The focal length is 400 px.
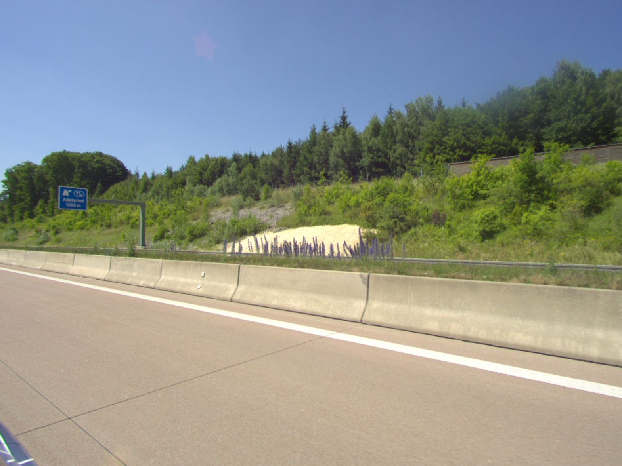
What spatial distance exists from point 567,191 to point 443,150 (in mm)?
30085

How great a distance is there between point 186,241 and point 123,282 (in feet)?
147

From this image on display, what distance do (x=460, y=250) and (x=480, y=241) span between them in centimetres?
204

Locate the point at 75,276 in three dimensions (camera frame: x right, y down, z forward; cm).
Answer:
(-903, 162, 1510)

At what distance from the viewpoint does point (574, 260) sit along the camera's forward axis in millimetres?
23008

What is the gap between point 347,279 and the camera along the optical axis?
7039mm

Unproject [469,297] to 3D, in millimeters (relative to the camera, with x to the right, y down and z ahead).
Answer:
(2252, 900, 5658)

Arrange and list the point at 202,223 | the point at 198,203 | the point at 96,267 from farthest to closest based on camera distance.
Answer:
the point at 198,203 > the point at 202,223 > the point at 96,267

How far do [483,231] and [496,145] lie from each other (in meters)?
31.4

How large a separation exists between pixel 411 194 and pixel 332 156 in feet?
113

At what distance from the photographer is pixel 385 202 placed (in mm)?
40733

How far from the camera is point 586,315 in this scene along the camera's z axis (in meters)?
4.77

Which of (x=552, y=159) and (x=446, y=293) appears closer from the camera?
(x=446, y=293)

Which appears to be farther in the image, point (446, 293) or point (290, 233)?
point (290, 233)

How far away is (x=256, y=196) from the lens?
6684cm

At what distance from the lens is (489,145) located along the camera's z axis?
5453cm

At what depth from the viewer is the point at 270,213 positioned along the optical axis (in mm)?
57387

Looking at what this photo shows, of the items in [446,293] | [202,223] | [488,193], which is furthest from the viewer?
[202,223]

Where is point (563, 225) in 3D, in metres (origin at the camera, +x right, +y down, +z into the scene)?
(17.32, -0.53, 27.28)

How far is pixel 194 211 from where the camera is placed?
239 feet

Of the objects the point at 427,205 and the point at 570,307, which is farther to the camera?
the point at 427,205

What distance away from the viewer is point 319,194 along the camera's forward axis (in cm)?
5063

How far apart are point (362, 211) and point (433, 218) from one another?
7.73m
